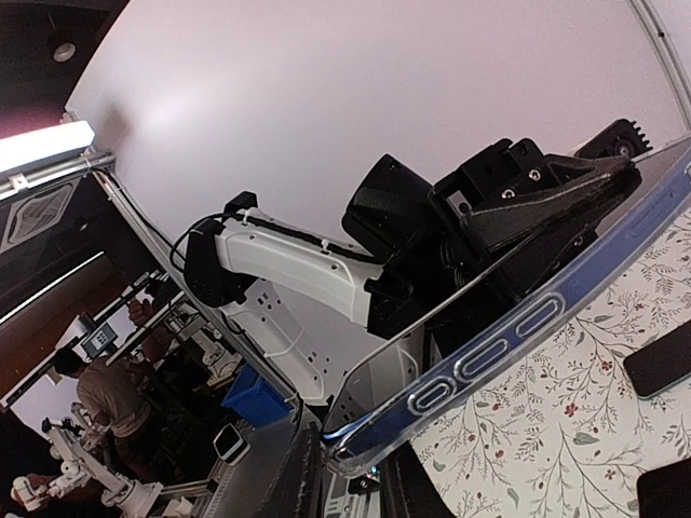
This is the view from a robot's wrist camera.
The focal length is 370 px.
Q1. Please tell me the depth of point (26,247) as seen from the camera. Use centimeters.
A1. 316.7 cm.

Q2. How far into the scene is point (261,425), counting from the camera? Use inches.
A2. 33.6 in.

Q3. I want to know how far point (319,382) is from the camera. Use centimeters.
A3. 47.5 cm.

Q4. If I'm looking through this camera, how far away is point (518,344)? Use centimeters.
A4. 7.4 cm.

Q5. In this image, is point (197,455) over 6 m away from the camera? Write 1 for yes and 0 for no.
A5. 0

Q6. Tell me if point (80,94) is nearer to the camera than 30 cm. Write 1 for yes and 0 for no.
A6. 0

